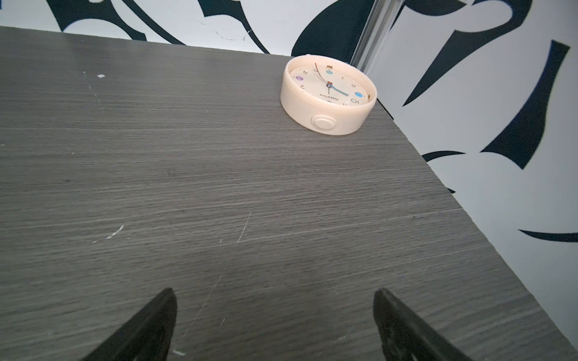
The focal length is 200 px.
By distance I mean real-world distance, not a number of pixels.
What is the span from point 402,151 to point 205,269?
0.266 meters

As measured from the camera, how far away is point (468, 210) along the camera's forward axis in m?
0.280

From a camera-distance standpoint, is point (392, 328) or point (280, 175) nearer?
point (392, 328)

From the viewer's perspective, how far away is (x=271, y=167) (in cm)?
20.7

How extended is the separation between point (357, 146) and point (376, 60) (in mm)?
250

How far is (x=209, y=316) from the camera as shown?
123 mm

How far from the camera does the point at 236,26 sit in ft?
1.160

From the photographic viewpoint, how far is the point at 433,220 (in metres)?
0.206

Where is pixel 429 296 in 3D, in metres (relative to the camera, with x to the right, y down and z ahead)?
(0.114, 0.084, 0.157)

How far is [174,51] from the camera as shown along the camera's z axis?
323mm

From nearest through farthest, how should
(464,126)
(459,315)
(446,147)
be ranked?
(459,315)
(464,126)
(446,147)

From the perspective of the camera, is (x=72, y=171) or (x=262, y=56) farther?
(x=262, y=56)

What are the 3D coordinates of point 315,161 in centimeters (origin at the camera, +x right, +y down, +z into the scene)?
(3.6, -2.0, 22.5)

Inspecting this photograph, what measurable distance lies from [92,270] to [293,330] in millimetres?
131

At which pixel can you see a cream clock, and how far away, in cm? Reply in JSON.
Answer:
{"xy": [329, 90], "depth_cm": 25.9}

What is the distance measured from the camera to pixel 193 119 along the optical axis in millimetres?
228

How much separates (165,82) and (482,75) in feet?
1.321

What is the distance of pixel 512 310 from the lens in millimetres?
163
